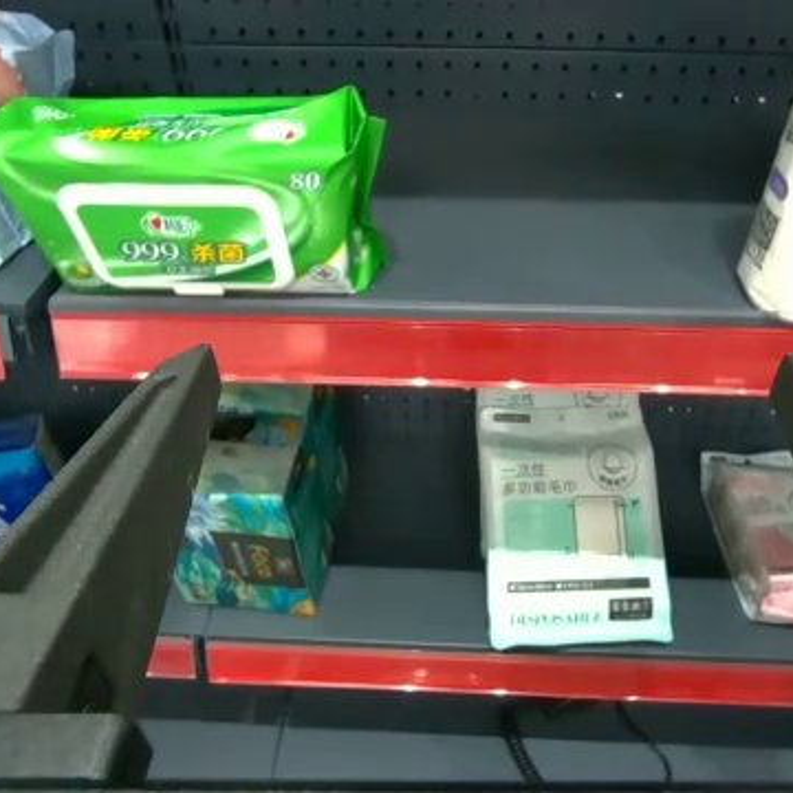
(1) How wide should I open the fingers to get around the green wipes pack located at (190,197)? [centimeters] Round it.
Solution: 10
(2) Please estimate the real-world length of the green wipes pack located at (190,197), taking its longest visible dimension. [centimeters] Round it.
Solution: 18
